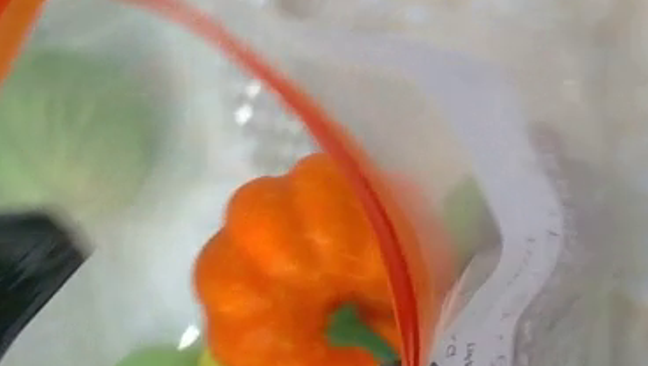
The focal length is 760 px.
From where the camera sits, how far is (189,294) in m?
0.474

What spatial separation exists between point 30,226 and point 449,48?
247 millimetres

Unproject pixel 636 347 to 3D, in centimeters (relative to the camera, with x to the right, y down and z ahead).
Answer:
(14.8, 7.7, 33.9)

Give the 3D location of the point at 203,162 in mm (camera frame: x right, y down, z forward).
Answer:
(-70, -11, 474)

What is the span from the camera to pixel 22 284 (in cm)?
20.6

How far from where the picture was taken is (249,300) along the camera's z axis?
0.217 meters

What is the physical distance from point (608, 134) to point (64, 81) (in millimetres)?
286

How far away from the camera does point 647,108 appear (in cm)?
34.3

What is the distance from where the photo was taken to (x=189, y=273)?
0.475 meters

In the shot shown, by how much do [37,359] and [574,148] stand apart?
329 mm

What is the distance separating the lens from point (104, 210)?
1.505 ft

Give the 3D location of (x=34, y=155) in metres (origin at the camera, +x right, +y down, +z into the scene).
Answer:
(-0.151, -0.013, 0.431)

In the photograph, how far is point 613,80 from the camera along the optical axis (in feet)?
1.155

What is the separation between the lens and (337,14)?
433 mm

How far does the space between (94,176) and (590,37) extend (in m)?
0.271

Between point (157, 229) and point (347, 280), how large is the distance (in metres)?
0.299

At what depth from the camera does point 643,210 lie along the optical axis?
34.1 cm
